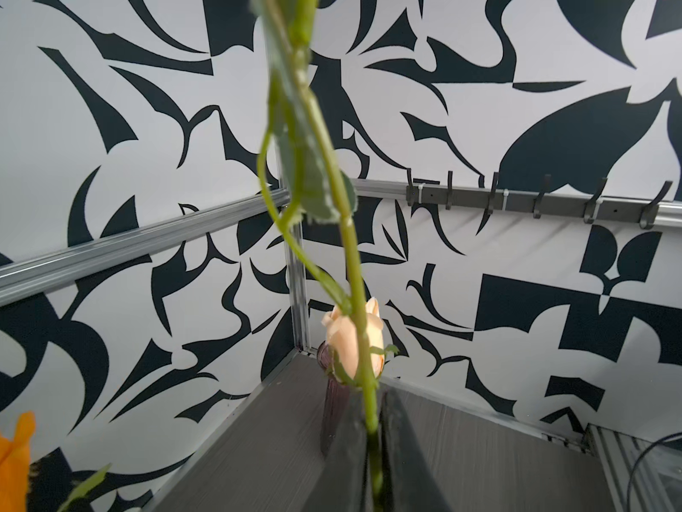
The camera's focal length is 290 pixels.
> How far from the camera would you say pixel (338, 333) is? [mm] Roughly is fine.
around 210 mm
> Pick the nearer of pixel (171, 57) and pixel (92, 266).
pixel (92, 266)
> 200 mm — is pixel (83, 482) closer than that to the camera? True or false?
false
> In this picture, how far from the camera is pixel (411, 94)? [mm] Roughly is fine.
around 532 mm
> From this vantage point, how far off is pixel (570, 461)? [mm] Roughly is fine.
around 514 mm
